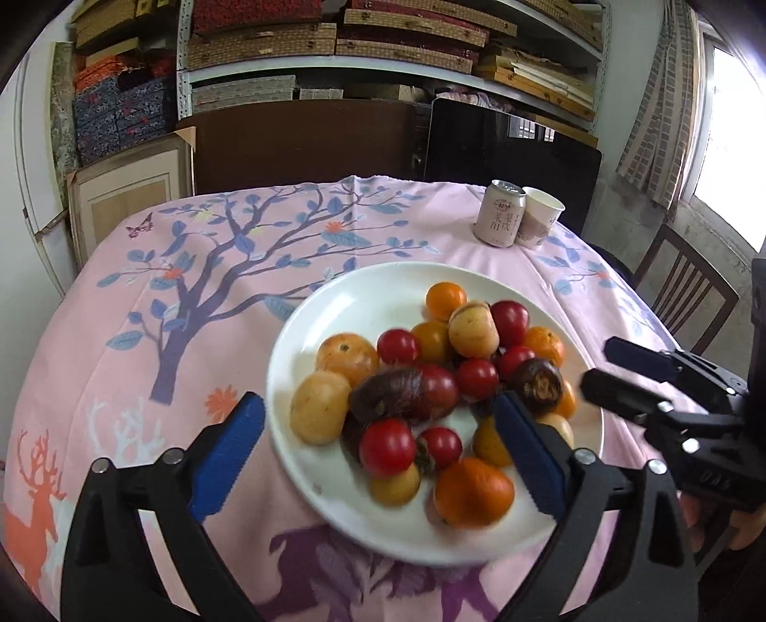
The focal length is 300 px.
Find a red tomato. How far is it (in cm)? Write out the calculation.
Pixel: (397, 346)
Endpoints: (377, 346), (419, 346)
Span in the image = 419 - 377 = 42 px
True span ≈ 2.9 cm
Distance from the camera = focal length · true span / span in the image = 300 · 2.9 / 42 = 20.7 cm
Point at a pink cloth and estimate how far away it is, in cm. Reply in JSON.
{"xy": [168, 325], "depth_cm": 23.9}
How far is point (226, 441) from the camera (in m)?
0.079
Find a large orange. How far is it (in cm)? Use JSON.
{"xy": [474, 493], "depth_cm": 12.3}
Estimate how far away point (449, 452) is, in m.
0.157
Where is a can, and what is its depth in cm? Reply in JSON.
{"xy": [501, 210], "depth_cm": 37.1}
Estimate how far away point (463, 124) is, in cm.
89.9
